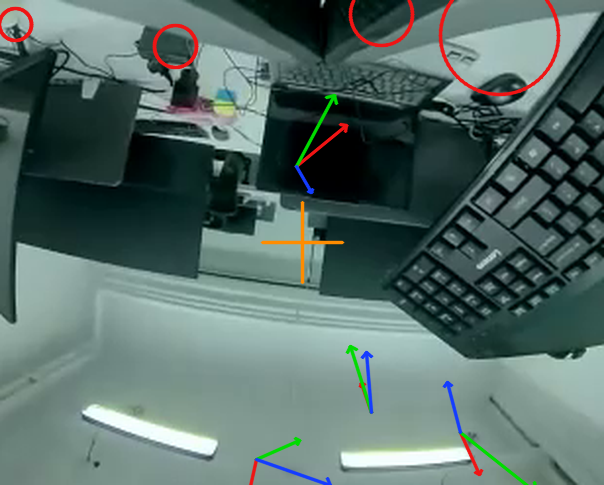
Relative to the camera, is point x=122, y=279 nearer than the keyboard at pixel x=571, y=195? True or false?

False

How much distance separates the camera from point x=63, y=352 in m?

2.99 metres

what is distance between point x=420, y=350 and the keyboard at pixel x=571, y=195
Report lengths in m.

3.94 metres

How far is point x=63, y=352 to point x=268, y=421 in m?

2.58 metres

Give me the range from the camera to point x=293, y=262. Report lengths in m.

3.86 metres

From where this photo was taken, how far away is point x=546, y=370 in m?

2.69 metres

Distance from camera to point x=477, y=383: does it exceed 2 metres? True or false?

True

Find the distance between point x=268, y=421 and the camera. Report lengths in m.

3.33 metres

